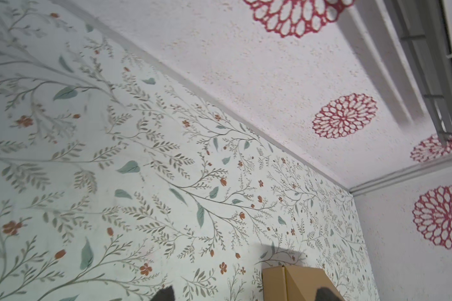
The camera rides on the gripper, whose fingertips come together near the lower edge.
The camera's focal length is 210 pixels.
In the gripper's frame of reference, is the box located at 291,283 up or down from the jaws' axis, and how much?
down: 22.9 centimetres
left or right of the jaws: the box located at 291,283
right
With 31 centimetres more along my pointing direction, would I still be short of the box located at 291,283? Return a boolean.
false
